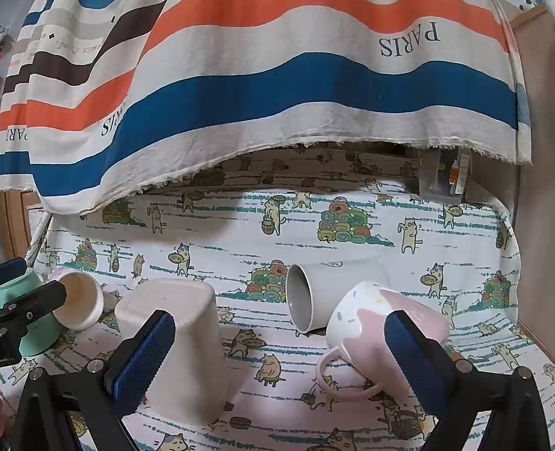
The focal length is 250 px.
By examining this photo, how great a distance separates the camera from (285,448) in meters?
0.128

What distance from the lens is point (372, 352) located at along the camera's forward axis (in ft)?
0.557

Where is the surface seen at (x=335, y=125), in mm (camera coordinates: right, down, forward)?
(65, -113, 263)

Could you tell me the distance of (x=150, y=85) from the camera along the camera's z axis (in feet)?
0.794

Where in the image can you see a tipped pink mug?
[378, 331]

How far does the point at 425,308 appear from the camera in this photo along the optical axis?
0.578ft

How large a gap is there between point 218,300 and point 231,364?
0.451 ft

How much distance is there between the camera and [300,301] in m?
0.317

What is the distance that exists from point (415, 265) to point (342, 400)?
229mm

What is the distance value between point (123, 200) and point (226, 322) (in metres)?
0.286

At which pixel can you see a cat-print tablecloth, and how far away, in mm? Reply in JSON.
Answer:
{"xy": [363, 216], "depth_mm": 333}

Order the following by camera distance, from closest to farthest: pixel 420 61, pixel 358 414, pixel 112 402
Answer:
pixel 112 402, pixel 358 414, pixel 420 61

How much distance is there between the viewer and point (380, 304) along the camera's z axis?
18.7cm

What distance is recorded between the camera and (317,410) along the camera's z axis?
164 millimetres

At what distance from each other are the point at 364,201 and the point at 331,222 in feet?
0.181

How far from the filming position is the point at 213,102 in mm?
267

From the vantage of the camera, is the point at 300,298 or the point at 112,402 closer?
the point at 112,402

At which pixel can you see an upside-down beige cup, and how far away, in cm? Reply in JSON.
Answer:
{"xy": [182, 343], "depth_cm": 13.0}

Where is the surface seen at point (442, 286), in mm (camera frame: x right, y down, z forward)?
(247, 89, 310)
